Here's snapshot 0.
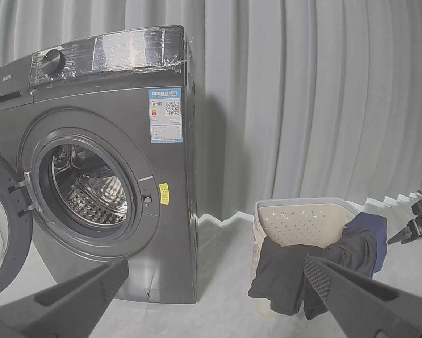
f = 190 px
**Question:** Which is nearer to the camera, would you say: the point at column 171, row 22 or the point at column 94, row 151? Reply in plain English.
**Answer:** The point at column 94, row 151 is in front.

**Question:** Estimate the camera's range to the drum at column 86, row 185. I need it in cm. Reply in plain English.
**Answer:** Somewhere near 74.3 cm.

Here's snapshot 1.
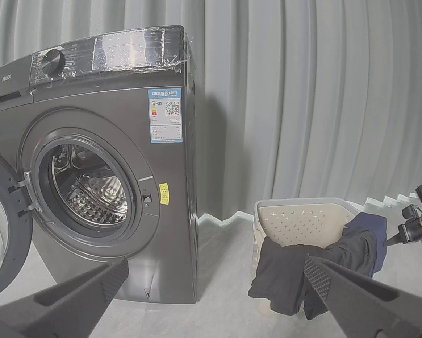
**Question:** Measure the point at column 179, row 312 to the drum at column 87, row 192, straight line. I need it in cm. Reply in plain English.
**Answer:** Roughly 60.3 cm in a straight line.

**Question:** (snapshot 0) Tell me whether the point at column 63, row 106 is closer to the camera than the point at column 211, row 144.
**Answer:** Yes.

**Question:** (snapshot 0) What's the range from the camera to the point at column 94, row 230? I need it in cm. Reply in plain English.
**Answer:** It's roughly 52.9 cm from the lens.

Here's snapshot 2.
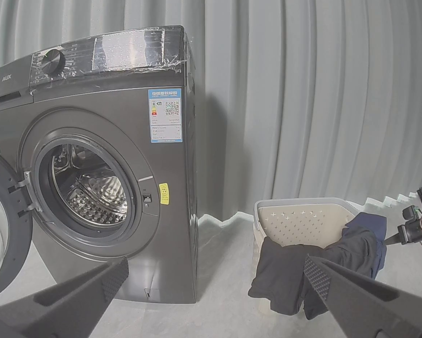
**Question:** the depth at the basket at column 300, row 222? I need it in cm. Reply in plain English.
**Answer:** That's 68.9 cm.

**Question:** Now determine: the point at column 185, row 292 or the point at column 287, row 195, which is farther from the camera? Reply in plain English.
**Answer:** The point at column 287, row 195 is deeper.

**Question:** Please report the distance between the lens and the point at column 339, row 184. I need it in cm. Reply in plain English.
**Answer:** Around 109.0 cm.

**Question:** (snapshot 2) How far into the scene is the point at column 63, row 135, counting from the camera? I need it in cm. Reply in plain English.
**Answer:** 38.2 cm.

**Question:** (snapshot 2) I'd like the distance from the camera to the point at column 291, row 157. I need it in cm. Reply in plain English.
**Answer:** It's roughly 100.7 cm from the lens.

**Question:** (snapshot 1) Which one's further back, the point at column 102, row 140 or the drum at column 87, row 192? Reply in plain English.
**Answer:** I'd go with the drum at column 87, row 192.

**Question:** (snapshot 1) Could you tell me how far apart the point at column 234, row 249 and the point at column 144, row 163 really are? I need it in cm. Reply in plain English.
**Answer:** Approximately 69.5 cm.

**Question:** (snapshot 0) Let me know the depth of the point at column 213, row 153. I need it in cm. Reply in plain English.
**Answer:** It's 98.2 cm away.

